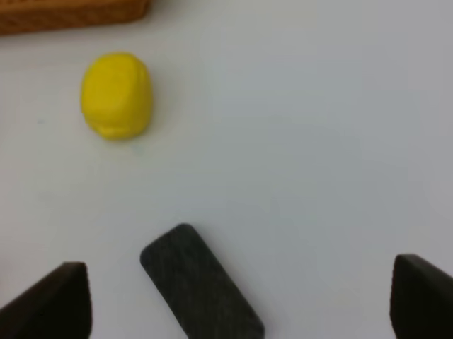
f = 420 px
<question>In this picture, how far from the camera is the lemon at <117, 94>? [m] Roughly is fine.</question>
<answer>about 0.35 meters</answer>
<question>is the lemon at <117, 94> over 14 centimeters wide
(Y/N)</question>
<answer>N</answer>
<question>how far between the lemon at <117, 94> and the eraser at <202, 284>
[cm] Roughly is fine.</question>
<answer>about 17 centimeters</answer>
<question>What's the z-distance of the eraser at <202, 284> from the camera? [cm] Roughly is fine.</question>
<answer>about 32 centimeters</answer>
